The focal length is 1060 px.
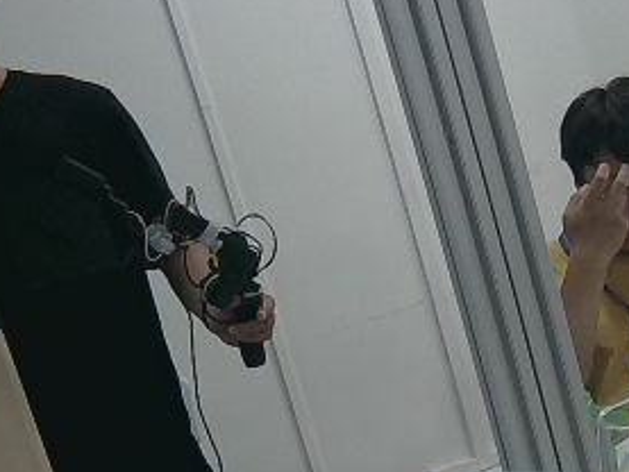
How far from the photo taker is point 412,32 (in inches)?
25.10

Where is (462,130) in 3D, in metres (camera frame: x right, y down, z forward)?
(0.090, -0.064, 0.647)

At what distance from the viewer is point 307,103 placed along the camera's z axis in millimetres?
2473

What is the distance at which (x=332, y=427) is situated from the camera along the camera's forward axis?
2.524m

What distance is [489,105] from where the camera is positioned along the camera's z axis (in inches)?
25.54

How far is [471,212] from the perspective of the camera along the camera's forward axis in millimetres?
653

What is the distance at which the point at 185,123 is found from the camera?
2.408m

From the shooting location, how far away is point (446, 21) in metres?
0.636

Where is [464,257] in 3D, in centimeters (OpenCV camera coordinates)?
(9.3, 1.3, 65.4)

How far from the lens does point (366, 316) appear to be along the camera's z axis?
252.7 cm

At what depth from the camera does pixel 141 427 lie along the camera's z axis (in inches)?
61.40

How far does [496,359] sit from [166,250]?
0.683 meters

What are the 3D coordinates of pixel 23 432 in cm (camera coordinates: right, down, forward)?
(-32.1, 22.0, 120.4)
